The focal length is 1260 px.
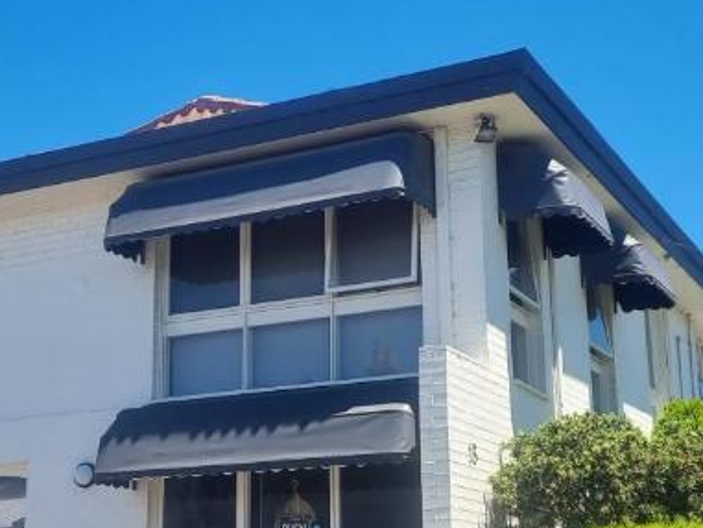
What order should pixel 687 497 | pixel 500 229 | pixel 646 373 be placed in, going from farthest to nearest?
1. pixel 646 373
2. pixel 500 229
3. pixel 687 497

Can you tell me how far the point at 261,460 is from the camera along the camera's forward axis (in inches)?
444

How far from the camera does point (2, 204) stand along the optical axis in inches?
558

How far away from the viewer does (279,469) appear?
11.6 m

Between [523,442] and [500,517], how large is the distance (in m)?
0.70

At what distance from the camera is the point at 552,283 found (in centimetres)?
1399

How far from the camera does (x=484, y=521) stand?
35.2ft

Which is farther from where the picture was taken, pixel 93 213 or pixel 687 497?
pixel 93 213

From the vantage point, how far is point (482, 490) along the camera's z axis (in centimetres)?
1076

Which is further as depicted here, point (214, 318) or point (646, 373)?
point (646, 373)

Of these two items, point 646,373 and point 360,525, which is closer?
point 360,525

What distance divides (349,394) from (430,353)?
162 cm

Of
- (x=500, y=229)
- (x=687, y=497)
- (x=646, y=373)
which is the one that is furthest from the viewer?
(x=646, y=373)

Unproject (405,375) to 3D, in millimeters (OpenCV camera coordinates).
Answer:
(494, 1043, 11868)

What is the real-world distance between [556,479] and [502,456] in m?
0.78

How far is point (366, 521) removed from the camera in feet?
38.6

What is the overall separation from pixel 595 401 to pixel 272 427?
5236mm

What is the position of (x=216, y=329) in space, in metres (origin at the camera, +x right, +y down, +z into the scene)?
(-1.40, 0.68, 13.03)

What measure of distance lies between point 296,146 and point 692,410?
15.7ft

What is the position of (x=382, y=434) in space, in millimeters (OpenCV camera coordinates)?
(267, 1484, 11037)

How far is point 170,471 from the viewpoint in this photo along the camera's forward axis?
1166cm

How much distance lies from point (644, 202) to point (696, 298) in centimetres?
489

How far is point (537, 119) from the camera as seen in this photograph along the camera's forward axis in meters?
12.3
